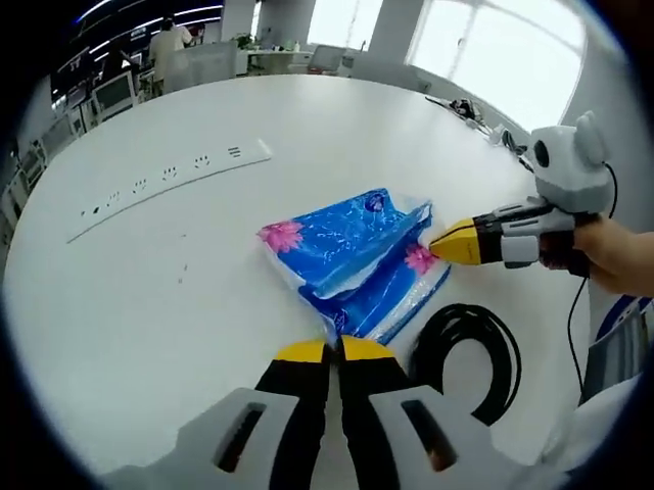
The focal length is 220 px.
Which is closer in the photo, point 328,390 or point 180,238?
point 328,390

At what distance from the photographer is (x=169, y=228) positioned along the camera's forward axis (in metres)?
0.14

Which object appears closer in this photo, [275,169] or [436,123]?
[275,169]

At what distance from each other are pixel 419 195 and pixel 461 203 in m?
0.07

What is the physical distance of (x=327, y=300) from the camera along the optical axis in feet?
0.40

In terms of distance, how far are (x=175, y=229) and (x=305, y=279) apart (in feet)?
0.40

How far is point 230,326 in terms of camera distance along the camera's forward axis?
11.4 centimetres

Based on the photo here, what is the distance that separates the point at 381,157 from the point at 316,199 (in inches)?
5.35

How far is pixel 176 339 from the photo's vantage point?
9.8 centimetres

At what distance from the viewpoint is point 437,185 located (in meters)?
0.26

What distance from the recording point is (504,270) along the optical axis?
0.631 feet

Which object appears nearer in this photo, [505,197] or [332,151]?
[332,151]

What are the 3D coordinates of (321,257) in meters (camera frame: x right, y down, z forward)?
(-0.008, 0.009, 0.132)

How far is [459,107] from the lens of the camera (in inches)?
36.47

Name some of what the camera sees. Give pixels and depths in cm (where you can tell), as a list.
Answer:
- coiled black cable [466,352]
- white power strip [167,181]: 17.5 cm
- blue tissue pack [347,255]: 13.7 cm
- wide white round table [153,306]: 10.4 cm

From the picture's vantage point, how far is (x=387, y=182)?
23.8 centimetres

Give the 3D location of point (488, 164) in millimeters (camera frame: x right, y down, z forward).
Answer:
(392, -197, 417)

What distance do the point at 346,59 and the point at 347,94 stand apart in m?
2.34
